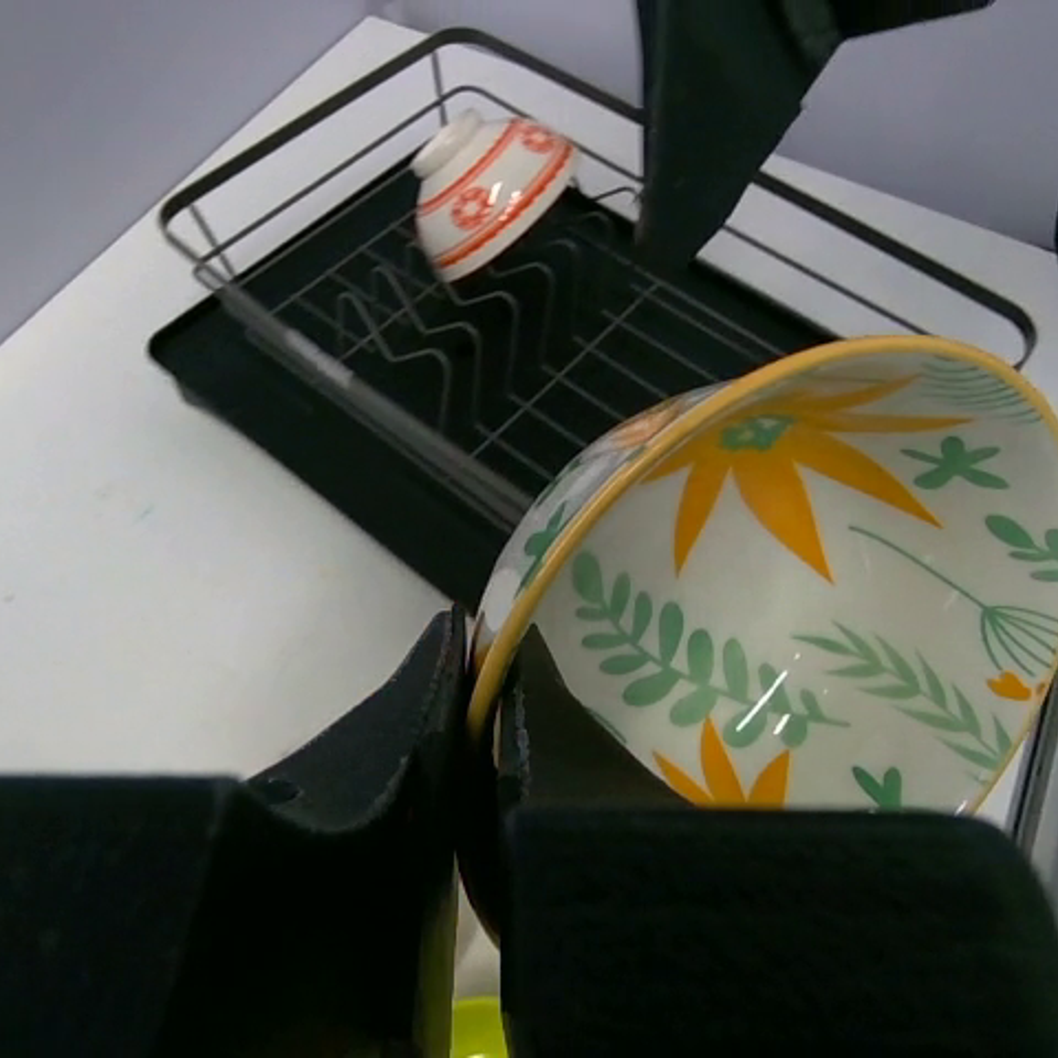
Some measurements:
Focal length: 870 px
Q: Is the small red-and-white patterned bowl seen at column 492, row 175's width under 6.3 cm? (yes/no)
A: No.
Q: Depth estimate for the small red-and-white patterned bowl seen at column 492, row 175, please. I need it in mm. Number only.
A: 477
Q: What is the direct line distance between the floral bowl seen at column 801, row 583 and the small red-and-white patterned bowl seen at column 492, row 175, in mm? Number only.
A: 371
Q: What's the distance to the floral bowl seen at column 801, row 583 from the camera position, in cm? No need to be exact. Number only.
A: 18
